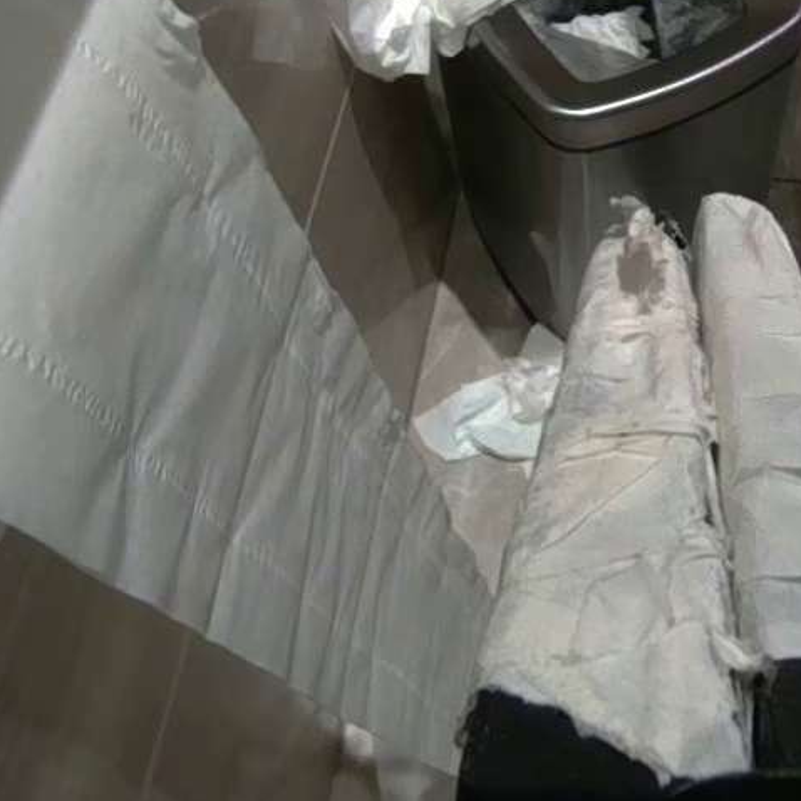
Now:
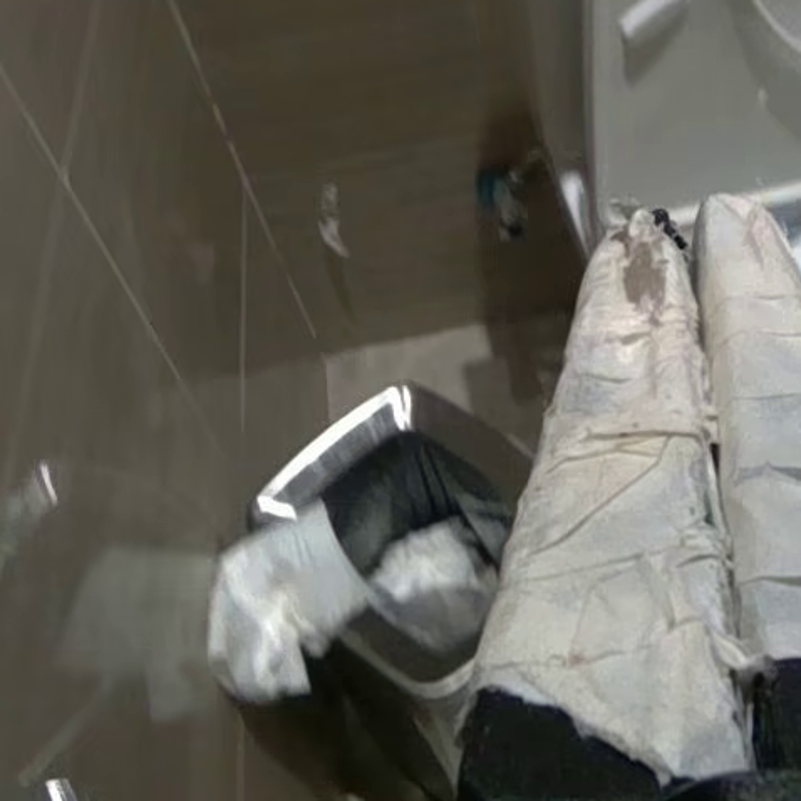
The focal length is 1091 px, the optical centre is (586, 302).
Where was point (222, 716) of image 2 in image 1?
[326, 67]
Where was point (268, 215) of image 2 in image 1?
out of view
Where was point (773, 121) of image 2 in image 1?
out of view
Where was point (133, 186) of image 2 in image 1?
out of view
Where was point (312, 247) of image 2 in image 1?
out of view
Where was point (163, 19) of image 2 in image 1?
out of view
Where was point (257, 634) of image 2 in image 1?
out of view
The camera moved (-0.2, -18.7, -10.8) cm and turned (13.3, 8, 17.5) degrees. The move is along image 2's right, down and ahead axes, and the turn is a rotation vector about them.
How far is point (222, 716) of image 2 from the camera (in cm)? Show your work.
Match in image 1: (326, 67)
Lens distortion: small
Corrected for the turn = (326, 67) rotated by (-13.3, -8, -17.5) degrees = (142, 431)
Shift in y = 431 - 716 = -285 px
Pixels from centre = 431 - 302 = 129 px
Depth = (focal length * move down - pixels from centre * move ahead) / shift = (1091 * (-18.7) - 129 * (-10.8)) / (-285) = (-20401.7 - (-1393.2)) / (-285) = -19008.5 / (-285) = 66.7 cm
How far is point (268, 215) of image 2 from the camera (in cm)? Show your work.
Match in image 1: out of view, so can't triangulate
Estimated depth ≈ 105.2 cm
